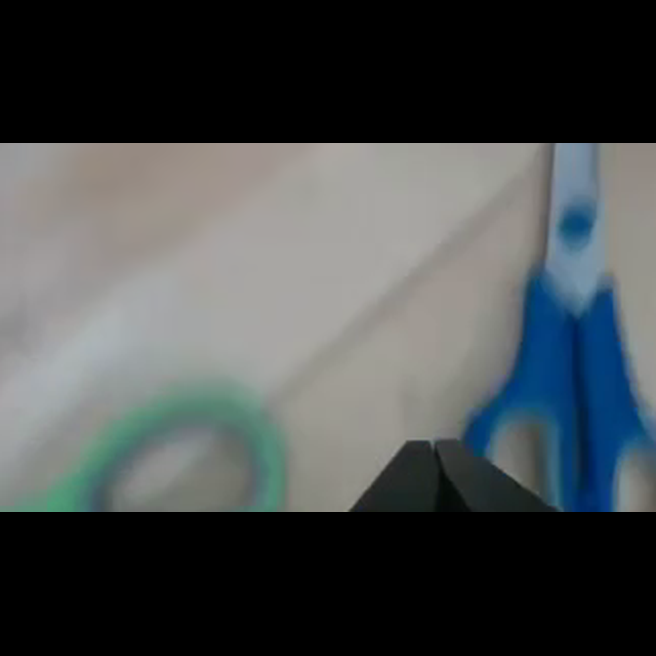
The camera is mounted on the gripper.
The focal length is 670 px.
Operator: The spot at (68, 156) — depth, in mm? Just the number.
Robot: 171
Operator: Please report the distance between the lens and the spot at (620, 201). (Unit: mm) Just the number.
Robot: 196
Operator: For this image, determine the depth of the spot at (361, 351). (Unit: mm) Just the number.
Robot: 177
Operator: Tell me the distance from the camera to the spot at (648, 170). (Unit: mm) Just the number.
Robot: 199
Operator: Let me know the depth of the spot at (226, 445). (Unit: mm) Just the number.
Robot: 167
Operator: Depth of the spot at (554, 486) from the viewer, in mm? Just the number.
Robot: 172
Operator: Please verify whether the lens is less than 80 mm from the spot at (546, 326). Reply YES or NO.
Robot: NO
